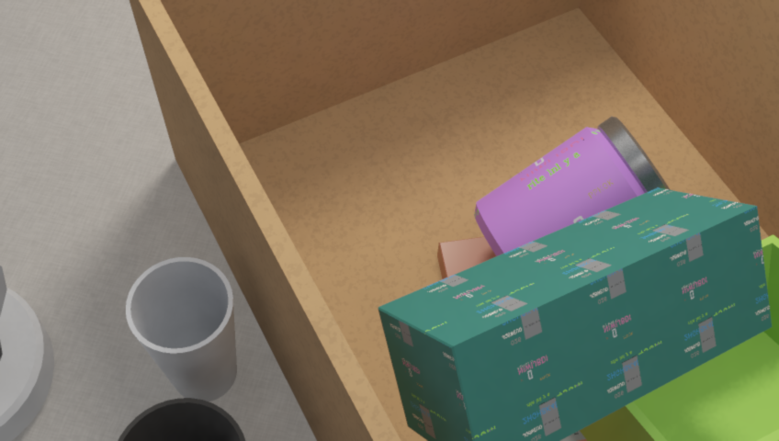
- Give me the depth of point (x=724, y=28). [inches]
= 28.0
- The box @ (x=579, y=320) vs the cup @ (x=186, y=319): is the first one farther from the camera?
= no
- Check whether the distance from the camera to point (x=235, y=42) is below 10 in.
= no
